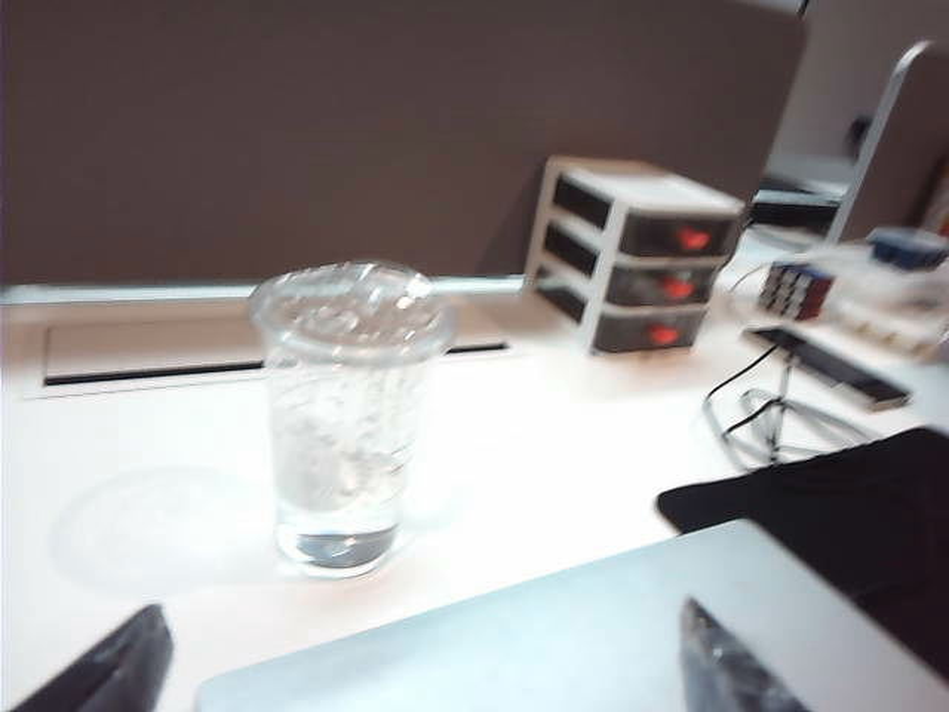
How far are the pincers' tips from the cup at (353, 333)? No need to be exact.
Close to 8 inches.
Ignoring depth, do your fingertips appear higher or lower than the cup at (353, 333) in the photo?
In the photo, the fingertips appear lower than the cup at (353, 333).
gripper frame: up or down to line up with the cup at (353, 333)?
It's down in the gripper's frame.
